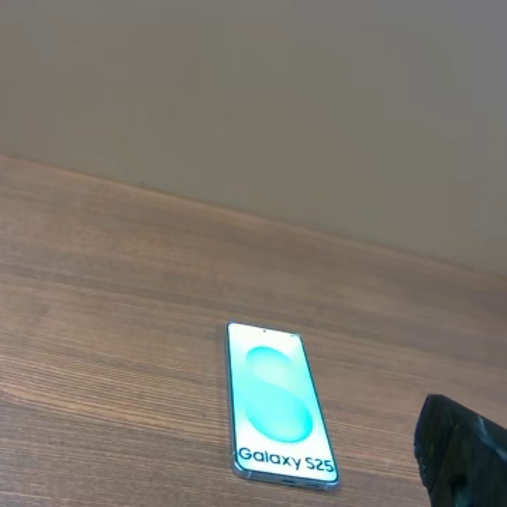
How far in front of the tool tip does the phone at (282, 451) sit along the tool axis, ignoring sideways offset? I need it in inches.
Still 5.6 inches.
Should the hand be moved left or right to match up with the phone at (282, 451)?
Right, no doubt.
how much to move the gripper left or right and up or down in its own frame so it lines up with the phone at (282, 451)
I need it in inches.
The gripper should go 2.1 inches to the right and 7.0 inches down.
